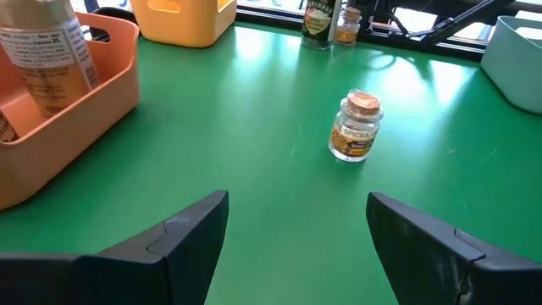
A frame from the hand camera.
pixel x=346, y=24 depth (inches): 19.0
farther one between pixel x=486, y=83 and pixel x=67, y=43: pixel x=486, y=83
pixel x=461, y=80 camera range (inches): 17.2
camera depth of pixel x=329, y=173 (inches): 9.8
